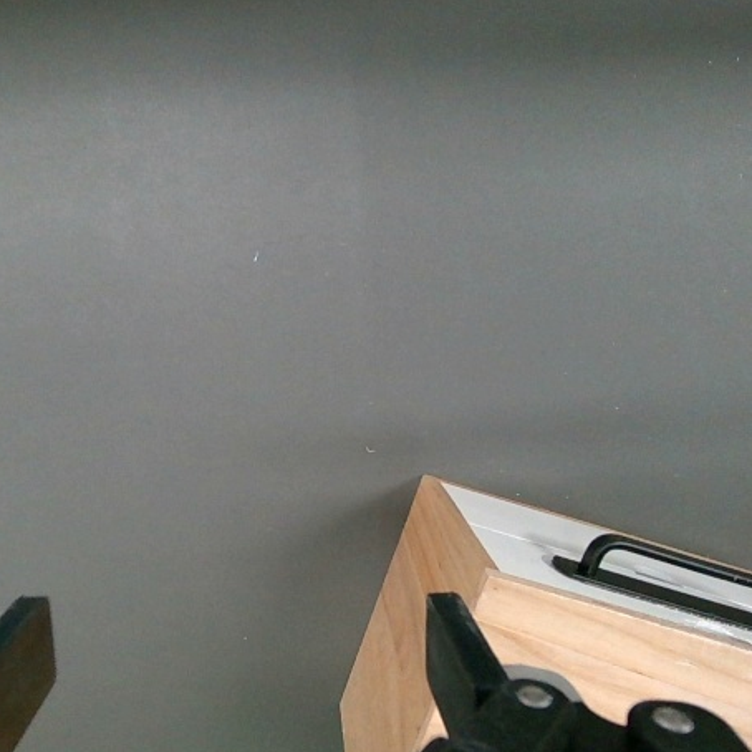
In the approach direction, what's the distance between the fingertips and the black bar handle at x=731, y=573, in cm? 27.4
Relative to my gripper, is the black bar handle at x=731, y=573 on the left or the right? right
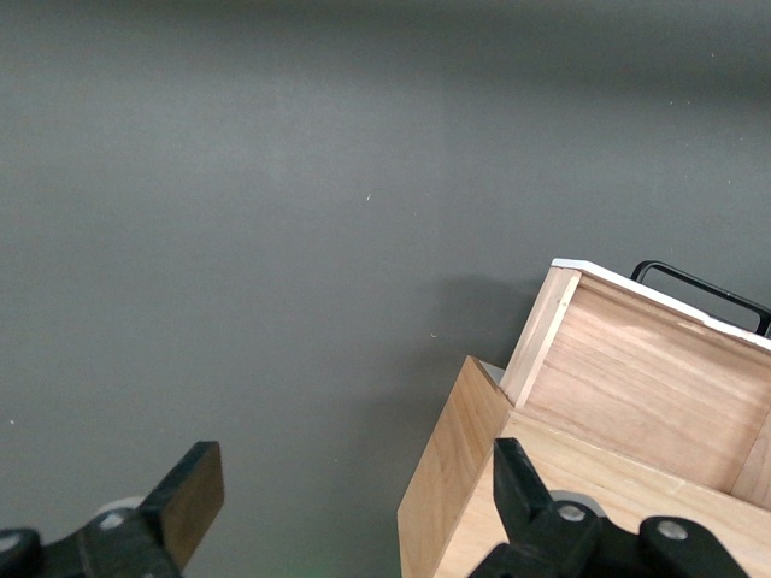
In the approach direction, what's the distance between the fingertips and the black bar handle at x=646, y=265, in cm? 33.7
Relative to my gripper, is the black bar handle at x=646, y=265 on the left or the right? right
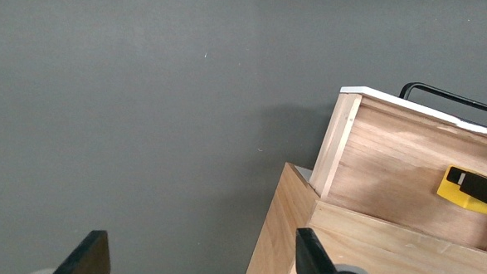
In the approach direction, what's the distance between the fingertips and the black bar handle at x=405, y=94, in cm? 30.6
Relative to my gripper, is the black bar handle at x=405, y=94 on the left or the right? right
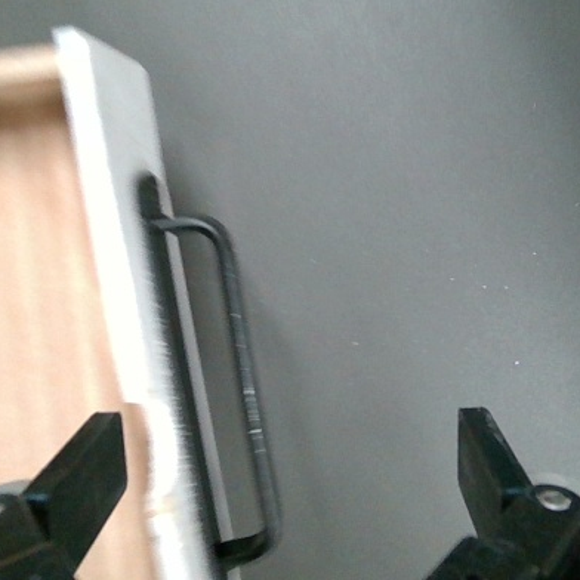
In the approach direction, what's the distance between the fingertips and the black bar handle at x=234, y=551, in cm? 8.8
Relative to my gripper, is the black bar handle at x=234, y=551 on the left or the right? left
